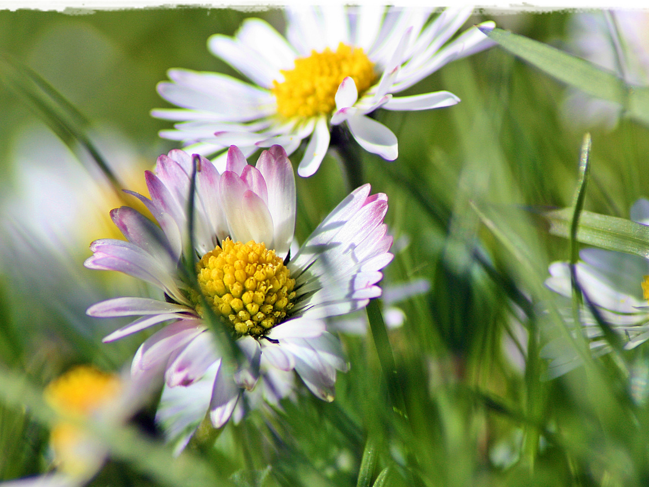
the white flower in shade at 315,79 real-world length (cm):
2.3
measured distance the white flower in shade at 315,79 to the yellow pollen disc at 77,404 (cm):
3.0
